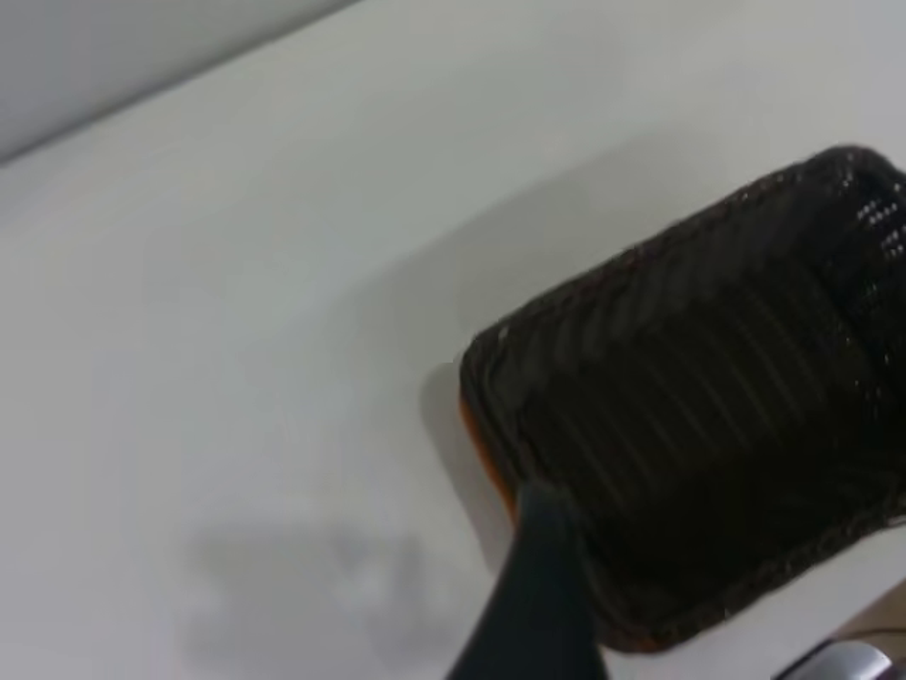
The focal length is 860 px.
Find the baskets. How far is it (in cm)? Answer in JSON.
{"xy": [694, 424], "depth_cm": 57.0}
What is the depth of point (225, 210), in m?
0.619
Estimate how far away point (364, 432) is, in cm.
59.4
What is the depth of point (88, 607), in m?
0.547
